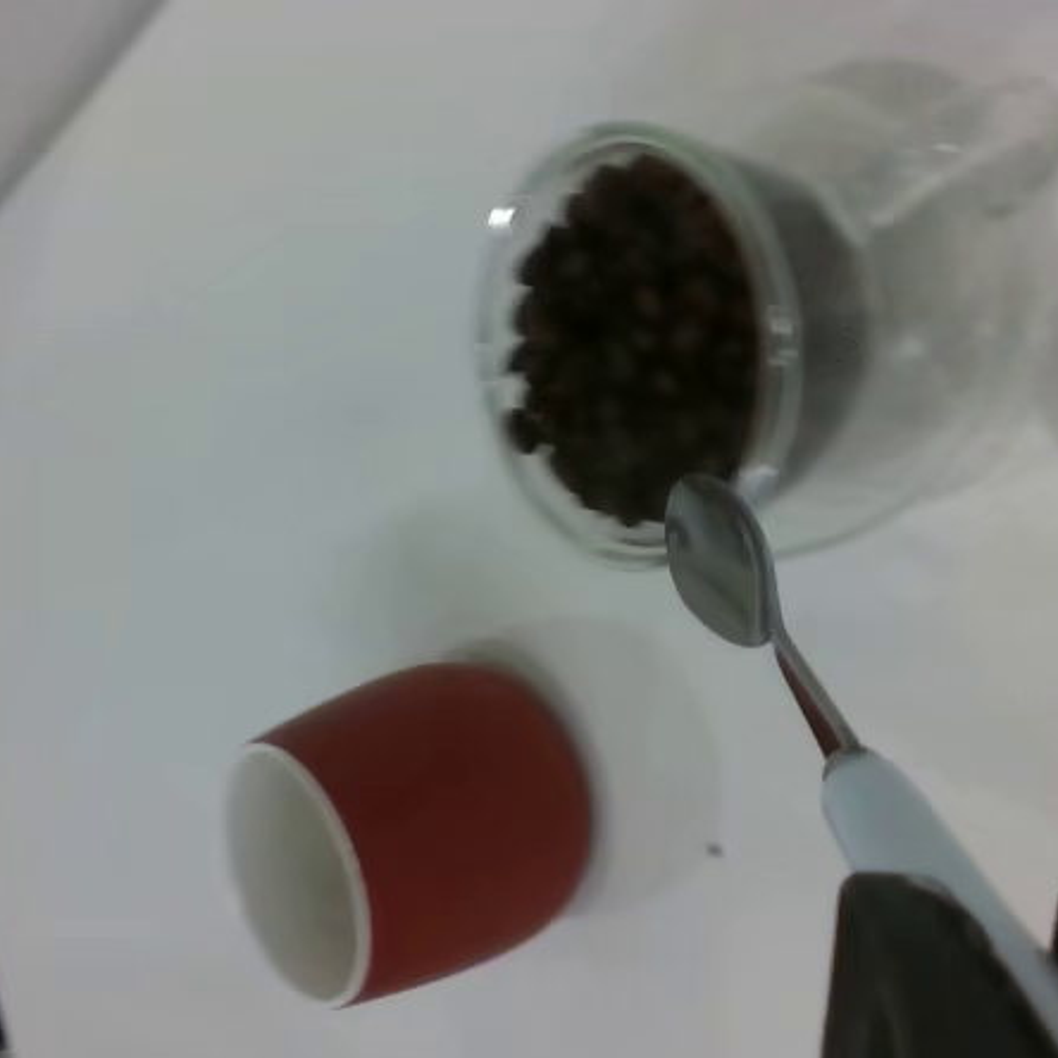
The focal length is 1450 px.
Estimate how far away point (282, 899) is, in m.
0.441
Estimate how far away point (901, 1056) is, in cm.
9.6
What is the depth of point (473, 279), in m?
0.432
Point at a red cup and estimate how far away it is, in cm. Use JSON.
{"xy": [406, 823], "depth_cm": 39.7}
